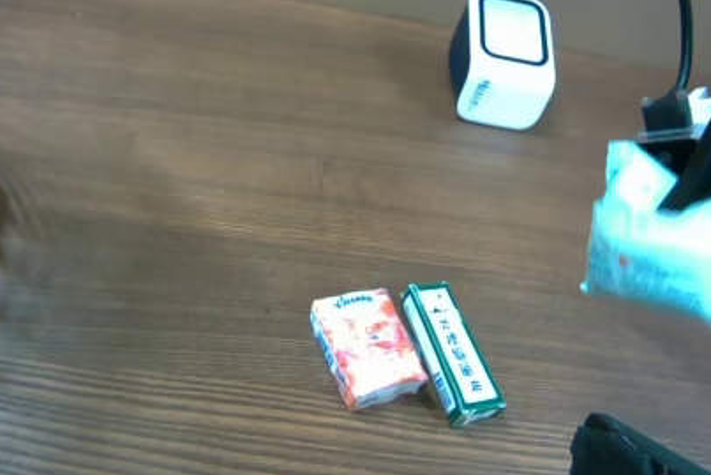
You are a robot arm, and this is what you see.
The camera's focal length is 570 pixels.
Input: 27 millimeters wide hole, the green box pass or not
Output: No.
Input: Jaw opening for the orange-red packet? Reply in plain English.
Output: Just about 54 millimeters.
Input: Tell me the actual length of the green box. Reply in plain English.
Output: Maybe 96 millimeters.
